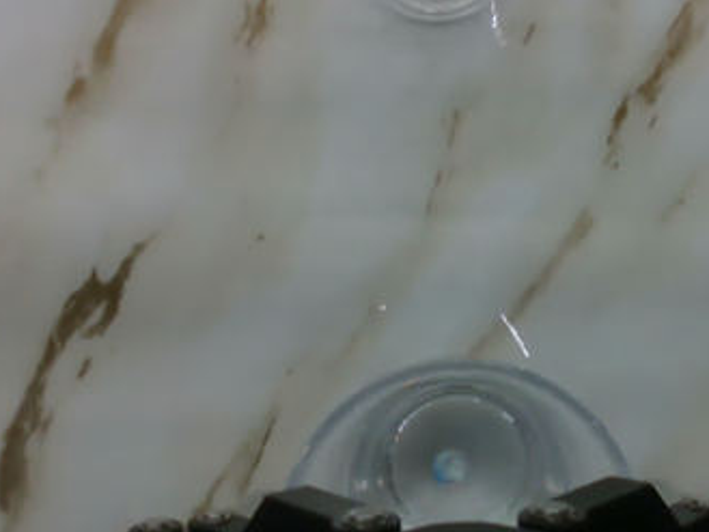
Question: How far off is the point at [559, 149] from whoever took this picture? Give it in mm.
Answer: It's roughly 362 mm from the lens.

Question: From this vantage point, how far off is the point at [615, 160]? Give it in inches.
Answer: About 14.2 in from the camera.

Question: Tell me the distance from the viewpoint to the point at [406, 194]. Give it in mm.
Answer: Somewhere near 367 mm.

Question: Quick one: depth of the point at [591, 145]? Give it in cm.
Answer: Somewhere near 36.1 cm.

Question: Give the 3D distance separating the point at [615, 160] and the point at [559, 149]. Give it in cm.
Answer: Estimated: 2.2 cm.

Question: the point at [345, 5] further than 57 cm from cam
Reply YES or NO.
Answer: NO

